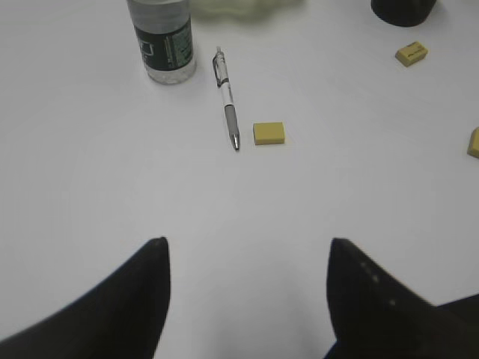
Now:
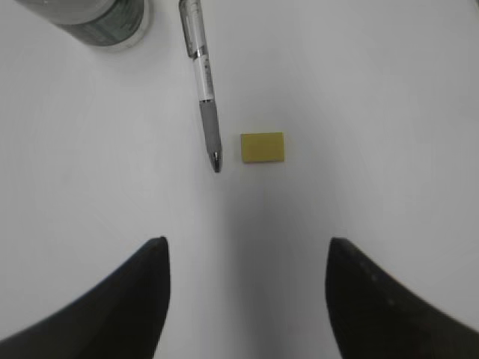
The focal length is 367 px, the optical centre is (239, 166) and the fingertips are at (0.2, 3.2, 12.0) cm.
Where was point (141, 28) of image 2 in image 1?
[188, 71]
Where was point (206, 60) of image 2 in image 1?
[228, 84]
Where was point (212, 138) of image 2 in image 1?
[233, 126]
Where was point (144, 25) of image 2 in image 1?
[190, 70]
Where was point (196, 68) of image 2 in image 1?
[222, 89]
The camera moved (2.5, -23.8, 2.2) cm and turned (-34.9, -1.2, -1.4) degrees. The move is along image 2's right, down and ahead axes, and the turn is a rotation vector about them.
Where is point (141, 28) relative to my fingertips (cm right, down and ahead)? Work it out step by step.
In image 1: (188, 71)
Lens distortion: small
Without the rotation = (188, 71) rotated by (34.9, 1.2, 1.4) degrees = (180, -263)
Disparity in y = -263 - 28 = -291 px
Pixels from centre = -263 - 166 = -429 px
Depth = (focal length · move down - pixels from centre · move ahead) / disparity = (367 · (-23.8) - (-429) · 2.2) / (-291) = (-8734.6 - (-943.8)) / (-291) = -7790.8 / (-291) = 26.8 cm
Right of the camera = (x - centre x) · depth / focal length = (141 - 239) · 26.8 / 367 = -7.2 cm
Down from the camera = (y - centre y) · depth / focal length = (28 - 166) · 26.8 / 367 = -10.1 cm
From the fingertips = (right, down, depth) - fingertips = (-7.2, -10.1, 26.8) - (0.2, 3.2, 12.0) = (-7.4, -13.3, 14.8) cm
Is that point where the fingertips would close? no
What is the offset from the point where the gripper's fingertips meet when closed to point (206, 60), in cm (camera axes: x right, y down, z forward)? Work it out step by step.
In image 1: (228, 84)
Lens distortion: small
Without the rotation = (228, 84) rotated by (34.9, 1.2, 1.4) degrees = (239, -235)
Disparity in y = -235 - 60 = -295 px
Pixels from centre = -235 - 166 = -401 px
Depth = (focal length · move down - pixels from centre · move ahead) / disparity = (367 · (-23.8) - (-401) · 2.2) / (-295) = (-8734.6 - (-882.2)) / (-295) = -7852.4 / (-295) = 26.6 cm
Right of the camera = (x - centre x) · depth / focal length = (206 - 239) · 26.6 / 367 = -2.4 cm
Down from the camera = (y - centre y) · depth / focal length = (60 - 166) · 26.6 / 367 = -7.7 cm
From the fingertips = (right, down, depth) - fingertips = (-2.4, -7.7, 26.6) - (0.2, 3.2, 12.0) = (-2.6, -10.9, 14.6) cm
Is that point where the fingertips would close? no
